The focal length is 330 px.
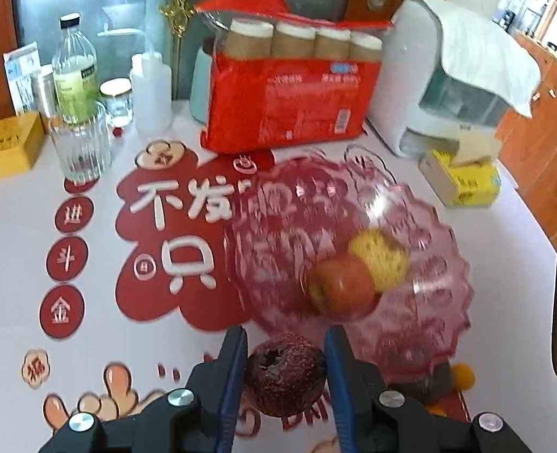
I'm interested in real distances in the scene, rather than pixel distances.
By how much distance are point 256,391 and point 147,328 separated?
0.778ft

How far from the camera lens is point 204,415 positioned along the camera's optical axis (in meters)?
0.071

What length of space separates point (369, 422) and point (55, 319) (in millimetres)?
334

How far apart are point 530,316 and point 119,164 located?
0.671m

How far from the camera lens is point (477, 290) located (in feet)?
1.357

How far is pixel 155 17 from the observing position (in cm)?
45.7

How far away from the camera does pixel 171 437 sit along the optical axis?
60 millimetres

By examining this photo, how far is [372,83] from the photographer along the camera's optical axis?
0.498m

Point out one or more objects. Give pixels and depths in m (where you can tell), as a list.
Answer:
- scalloped pink glass bowl (434, 319)
- dark red wrinkled round fruit (285, 381): 0.098 m
- yellow round fruit (382, 257): 0.337 m
- ribbed clear drinking glass (80, 144)
- red apple (340, 286): 0.307 m
- green label (74, 78): 0.389 m

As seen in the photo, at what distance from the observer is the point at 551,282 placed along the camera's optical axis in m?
0.463

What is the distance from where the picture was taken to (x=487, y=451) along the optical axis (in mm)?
49

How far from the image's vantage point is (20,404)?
8.36 inches

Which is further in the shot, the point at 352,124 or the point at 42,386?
the point at 352,124

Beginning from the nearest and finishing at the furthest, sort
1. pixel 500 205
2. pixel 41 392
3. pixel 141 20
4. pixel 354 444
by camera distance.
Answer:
pixel 354 444 → pixel 41 392 → pixel 141 20 → pixel 500 205

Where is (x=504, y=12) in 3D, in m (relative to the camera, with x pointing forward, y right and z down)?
(1.859, 1.863, -1.842)

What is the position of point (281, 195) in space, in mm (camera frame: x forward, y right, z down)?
(384, 3, -36)

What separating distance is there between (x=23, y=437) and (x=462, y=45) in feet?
2.354

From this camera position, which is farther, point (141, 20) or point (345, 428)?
point (141, 20)
